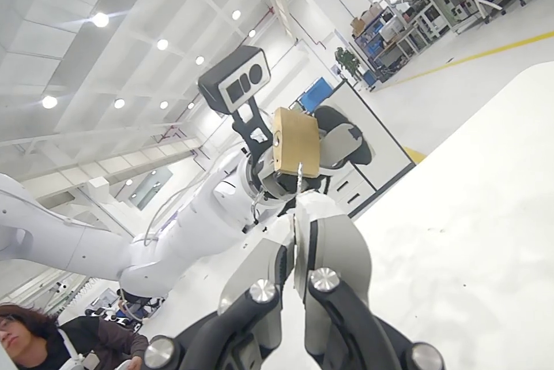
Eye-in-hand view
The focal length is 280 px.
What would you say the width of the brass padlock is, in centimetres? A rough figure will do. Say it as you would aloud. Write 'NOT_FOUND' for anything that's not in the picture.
four centimetres

